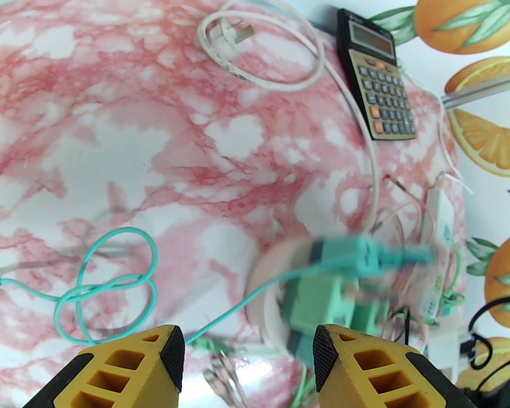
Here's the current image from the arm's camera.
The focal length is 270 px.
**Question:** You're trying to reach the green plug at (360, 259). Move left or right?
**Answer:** Right.

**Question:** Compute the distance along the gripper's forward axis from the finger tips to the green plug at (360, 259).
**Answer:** ~5 cm.

